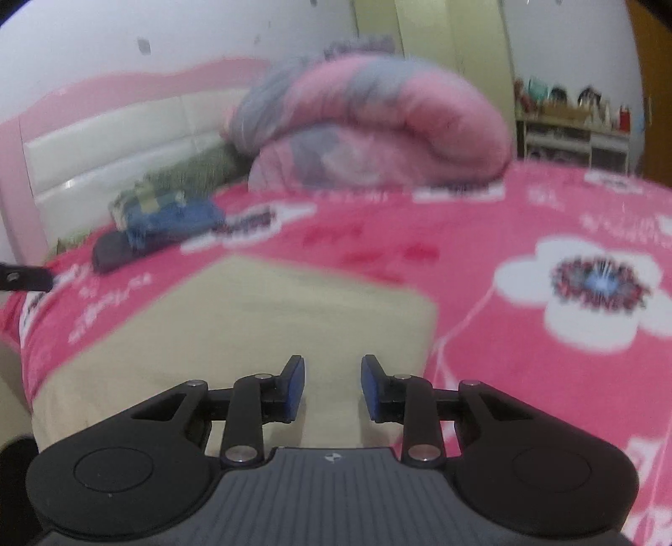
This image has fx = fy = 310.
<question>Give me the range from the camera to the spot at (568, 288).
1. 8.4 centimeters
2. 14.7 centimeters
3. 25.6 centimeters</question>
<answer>3</answer>
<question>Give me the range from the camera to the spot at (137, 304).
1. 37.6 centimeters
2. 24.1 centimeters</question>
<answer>1</answer>
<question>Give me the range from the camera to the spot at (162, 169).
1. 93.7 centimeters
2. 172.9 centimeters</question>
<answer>1</answer>
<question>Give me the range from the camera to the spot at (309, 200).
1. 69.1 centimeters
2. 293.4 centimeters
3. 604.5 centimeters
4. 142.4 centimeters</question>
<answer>1</answer>
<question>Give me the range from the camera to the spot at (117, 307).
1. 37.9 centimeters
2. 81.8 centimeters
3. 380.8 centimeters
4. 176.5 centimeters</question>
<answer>1</answer>
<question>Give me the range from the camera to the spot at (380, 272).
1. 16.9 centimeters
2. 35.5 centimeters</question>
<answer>2</answer>
